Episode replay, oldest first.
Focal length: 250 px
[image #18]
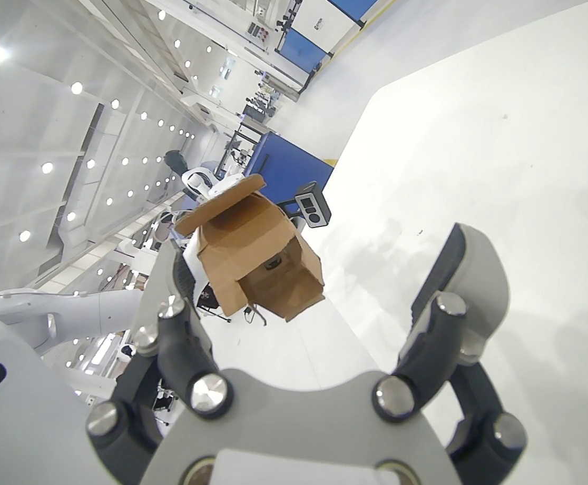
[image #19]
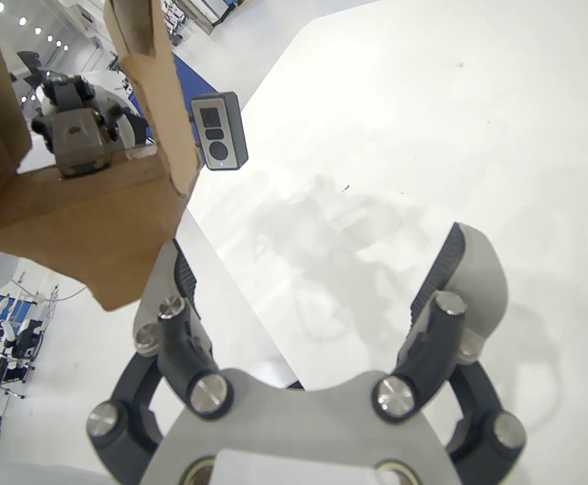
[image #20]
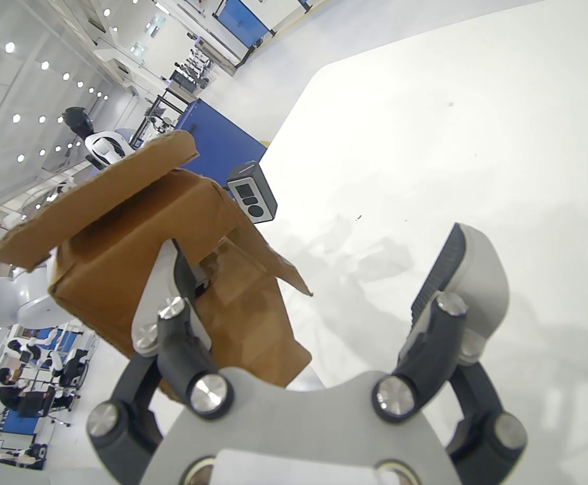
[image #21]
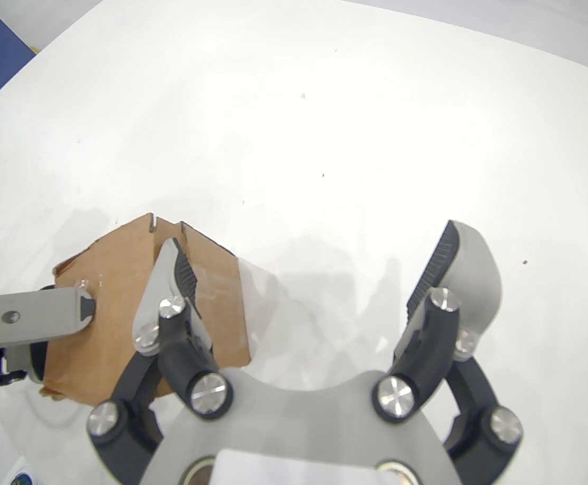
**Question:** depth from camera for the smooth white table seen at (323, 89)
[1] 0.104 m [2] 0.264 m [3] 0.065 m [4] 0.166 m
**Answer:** 2

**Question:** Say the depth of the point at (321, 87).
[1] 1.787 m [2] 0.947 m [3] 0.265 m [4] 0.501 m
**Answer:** 3

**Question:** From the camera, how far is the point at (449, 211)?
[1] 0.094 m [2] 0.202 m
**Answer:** 2

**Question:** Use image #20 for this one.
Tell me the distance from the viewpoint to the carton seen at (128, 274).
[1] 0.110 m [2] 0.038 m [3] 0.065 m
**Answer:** 1

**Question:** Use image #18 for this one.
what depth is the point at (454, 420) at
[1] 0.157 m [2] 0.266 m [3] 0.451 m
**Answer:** 2

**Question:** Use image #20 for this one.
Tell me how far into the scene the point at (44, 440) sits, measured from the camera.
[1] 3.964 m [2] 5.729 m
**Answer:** 1

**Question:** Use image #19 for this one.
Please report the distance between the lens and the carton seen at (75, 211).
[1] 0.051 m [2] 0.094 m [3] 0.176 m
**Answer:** 2

